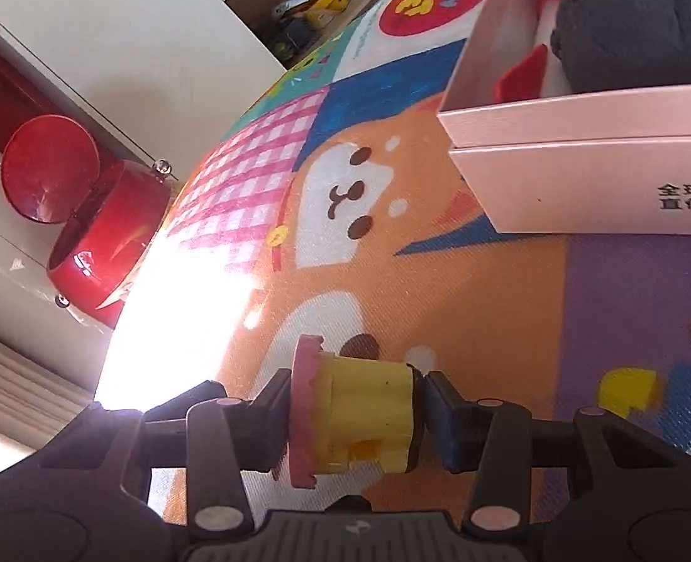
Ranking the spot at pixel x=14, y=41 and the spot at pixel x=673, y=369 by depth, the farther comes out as the spot at pixel x=14, y=41.
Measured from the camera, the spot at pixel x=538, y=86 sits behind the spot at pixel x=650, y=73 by 4.4 cm.
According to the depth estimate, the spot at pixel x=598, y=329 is 14.8 cm from the camera.
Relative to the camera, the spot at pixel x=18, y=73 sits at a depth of 93.9 cm.
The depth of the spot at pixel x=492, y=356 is 17.0 cm.
